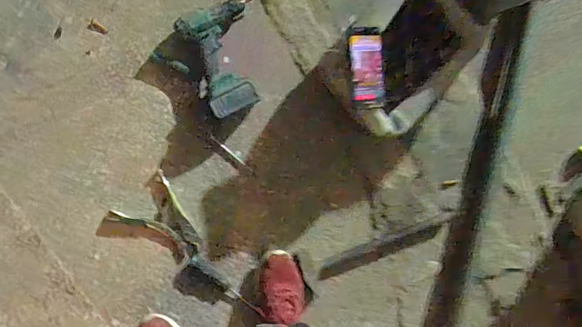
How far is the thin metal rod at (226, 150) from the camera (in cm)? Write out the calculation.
Opposite edges: (209, 137), (245, 164)
Physical size parallel to the image plane ≈ 10.6 cm
Size in the image = √((245 - 209)² + (164 - 137)²) = 45 px
Focal length ≈ 420 px
Depth = focal length × physical size / size in the image = 420 × 10.6 / 45 = 98.9 cm
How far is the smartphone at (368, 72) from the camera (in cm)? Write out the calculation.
Opposite edges: (363, 26), (368, 108)
Physical size parallel to the image plane ≈ 16.5 cm
Size in the image = √((368 - 363)² + (108 - 26)²) = 82 px
Depth = focal length × physical size / size in the image = 420 × 16.5 / 82 = 84.5 cm
